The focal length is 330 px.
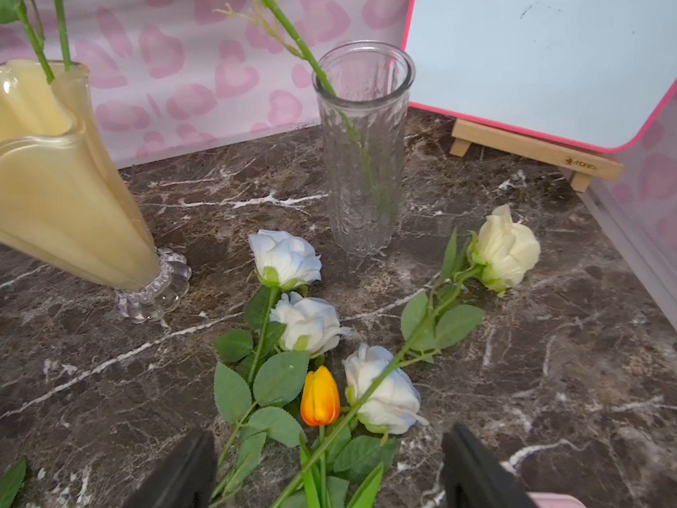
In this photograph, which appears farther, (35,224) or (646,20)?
(646,20)

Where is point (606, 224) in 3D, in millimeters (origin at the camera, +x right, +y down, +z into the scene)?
(315, -32, 410)

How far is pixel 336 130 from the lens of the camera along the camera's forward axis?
0.268 m

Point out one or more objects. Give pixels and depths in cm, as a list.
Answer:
- orange tulip bud [319, 395]: 28.8 cm
- cream rose [505, 248]: 33.4 cm

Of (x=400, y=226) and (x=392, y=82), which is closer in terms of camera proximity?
(x=392, y=82)

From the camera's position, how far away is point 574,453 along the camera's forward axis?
29.7cm

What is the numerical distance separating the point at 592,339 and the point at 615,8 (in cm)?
29.9

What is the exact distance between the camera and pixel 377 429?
11.30 inches

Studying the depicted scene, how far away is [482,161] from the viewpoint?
0.472 metres

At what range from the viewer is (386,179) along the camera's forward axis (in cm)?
31.3

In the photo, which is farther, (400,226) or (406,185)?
(406,185)

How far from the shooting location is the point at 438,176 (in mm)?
463

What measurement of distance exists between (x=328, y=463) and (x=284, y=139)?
0.416m

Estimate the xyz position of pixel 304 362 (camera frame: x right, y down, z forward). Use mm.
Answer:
(-32, 95, 314)

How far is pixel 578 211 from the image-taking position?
421 millimetres

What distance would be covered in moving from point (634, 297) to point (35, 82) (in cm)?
58.1

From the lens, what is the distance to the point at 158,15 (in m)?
0.412

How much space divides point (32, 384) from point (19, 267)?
0.172 metres
